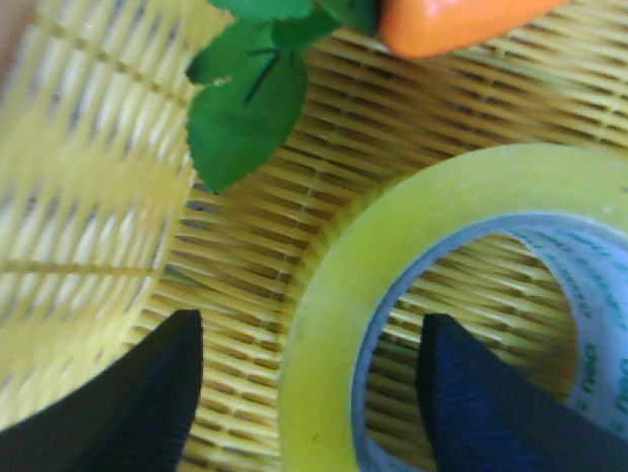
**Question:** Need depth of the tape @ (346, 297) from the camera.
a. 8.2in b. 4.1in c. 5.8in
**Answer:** b.

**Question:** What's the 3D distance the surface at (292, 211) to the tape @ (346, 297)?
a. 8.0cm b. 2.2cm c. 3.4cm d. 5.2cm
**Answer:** d.

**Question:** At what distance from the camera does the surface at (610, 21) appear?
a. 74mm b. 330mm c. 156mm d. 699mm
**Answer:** c.

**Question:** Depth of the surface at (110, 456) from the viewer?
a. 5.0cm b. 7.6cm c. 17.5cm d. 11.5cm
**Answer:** b.

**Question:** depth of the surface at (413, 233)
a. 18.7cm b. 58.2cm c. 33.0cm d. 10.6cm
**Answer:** d.

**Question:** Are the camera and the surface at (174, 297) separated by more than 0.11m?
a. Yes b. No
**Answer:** a.

